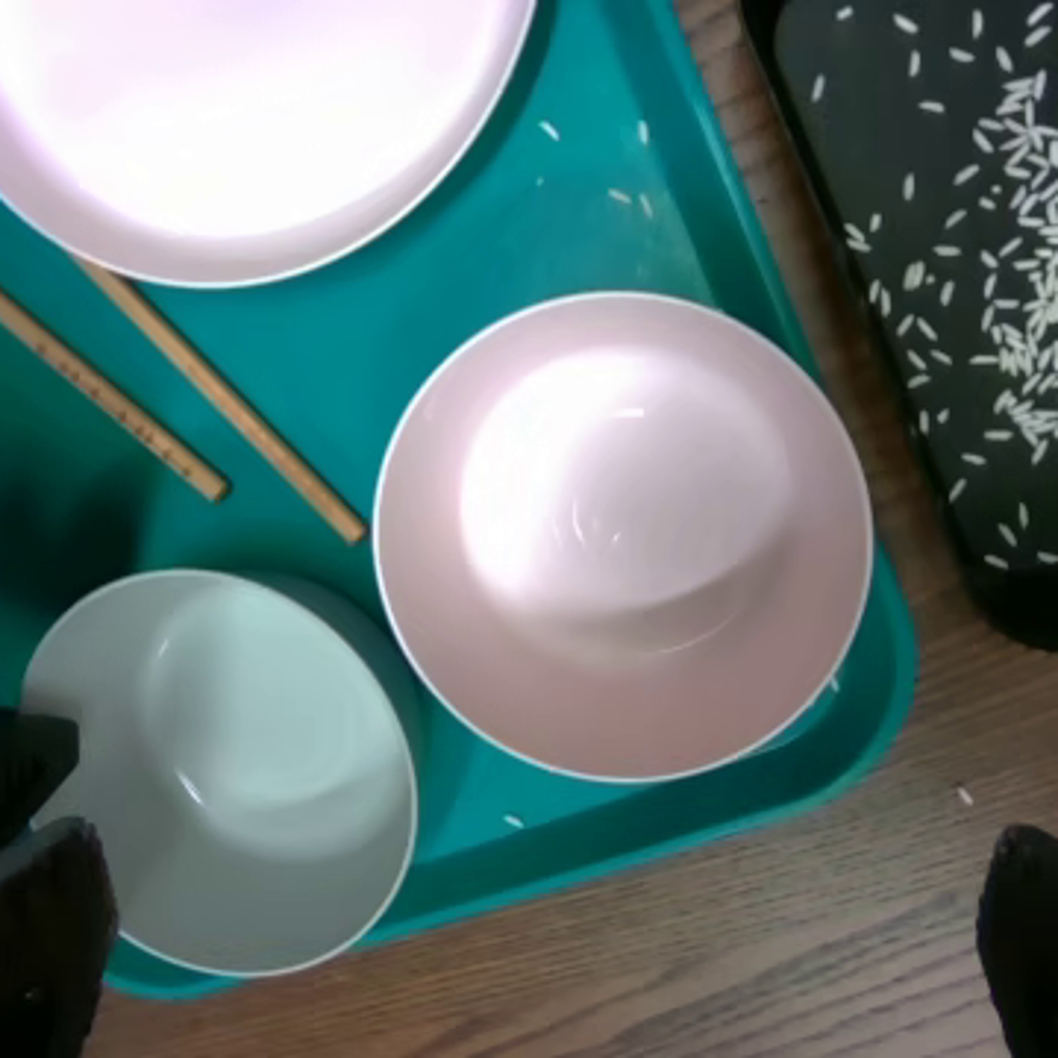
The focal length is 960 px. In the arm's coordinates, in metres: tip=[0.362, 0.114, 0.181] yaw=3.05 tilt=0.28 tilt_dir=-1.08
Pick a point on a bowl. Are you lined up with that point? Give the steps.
Bowl: at (624, 548)
Spot straight below the gripper: (645, 524)
Offset right in the image ≈ -0.005 m
Offset up in the image ≈ -0.007 m
Image right, in the arm's axes = (cos(yaw), sin(yaw)) = (cos(3.05), sin(3.05)) = (-0.996, 0.091)
Image up, in the arm's axes = (-sin(yaw), cos(yaw)) = (-0.091, -0.996)
Move = offset right · image right + offset up · image up = -0.005 · (-0.996, 0.091) + (-0.007) · (-0.091, -0.996) = (0.006, 0.007) m
New position = tip + move = (0.362, 0.114) + (0.006, 0.007) = (0.368, 0.121) m
Length of the move = √(0.006² + 0.007²) = 0.009 m
Lined up (within 0.02 m)? 0.009 < 0.02, so yes
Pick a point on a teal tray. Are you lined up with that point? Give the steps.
Teal tray: at (57, 512)
Spot straight below the gripper: (645, 524)
Offset right in the image ≈ -0.191 m
Offset up in the image ≈ -0.005 m
Image right, in the arm's axes = (cos(yaw), sin(yaw)) = (cos(3.05), sin(3.05)) = (-0.996, 0.091)
Image up, in the arm's axes = (-sin(yaw), cos(yaw)) = (-0.091, -0.996)
Move = offset right · image right + offset up · image up = -0.191 · (-0.996, 0.091) + (-0.005) · (-0.091, -0.996) = (0.191, -0.012) m
New position = tip + move = (0.362, 0.114) + (0.191, -0.012) = (0.553, 0.102) m
Length of the move = √(0.191² + (-0.012)²) = 0.191 m
Lined up (within 0.02 m)? 0.191 ≥ 0.02, so no
